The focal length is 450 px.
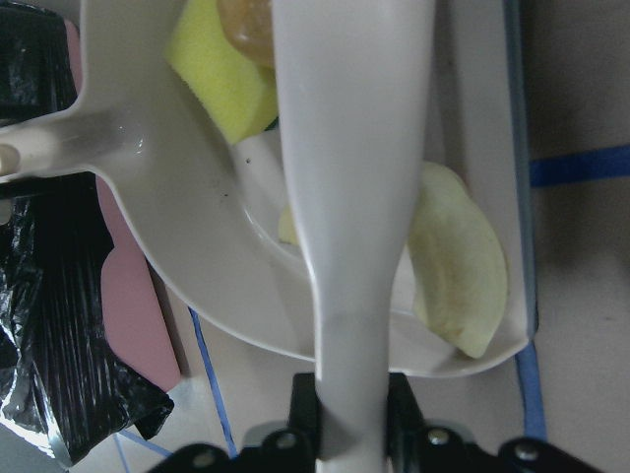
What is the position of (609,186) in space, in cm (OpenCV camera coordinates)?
(9.9, -1.6, 15.5)

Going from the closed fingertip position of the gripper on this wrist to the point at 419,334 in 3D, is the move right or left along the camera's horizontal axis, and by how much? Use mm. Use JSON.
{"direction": "right", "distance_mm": 32}

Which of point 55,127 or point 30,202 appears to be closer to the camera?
point 55,127

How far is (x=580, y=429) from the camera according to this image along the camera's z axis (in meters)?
0.187

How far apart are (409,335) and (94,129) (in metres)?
0.171

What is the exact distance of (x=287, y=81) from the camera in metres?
0.126

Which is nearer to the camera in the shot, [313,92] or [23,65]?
[313,92]

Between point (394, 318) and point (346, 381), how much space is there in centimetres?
7.6

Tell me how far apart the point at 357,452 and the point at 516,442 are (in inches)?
1.87

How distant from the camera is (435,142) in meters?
0.184

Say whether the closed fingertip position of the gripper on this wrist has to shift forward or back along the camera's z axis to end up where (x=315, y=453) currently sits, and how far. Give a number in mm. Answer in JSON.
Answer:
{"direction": "back", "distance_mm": 38}

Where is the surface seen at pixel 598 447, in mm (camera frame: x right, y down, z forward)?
(113, 88, 184)

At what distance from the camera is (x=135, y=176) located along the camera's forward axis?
0.682 feet

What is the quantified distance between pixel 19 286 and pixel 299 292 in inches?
7.68

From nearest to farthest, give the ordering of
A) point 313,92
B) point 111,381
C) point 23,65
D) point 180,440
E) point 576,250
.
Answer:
point 313,92 < point 576,250 < point 23,65 < point 111,381 < point 180,440

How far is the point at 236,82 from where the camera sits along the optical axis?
0.181 meters

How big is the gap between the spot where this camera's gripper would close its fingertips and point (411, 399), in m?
0.030

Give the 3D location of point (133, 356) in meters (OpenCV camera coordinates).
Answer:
(-0.140, 0.092, 0.339)

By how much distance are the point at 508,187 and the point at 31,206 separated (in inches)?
10.63

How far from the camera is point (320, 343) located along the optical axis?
139 millimetres

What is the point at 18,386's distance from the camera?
1.053ft

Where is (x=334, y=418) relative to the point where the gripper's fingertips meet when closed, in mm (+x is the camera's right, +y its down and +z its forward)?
(-7, -5, -24)

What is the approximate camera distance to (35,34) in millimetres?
267

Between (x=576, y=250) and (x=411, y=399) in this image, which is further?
(x=576, y=250)

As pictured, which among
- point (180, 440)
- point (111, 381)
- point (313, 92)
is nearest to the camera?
point (313, 92)

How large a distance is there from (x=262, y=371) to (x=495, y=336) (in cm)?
17.0

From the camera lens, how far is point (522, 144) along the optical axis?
165 millimetres
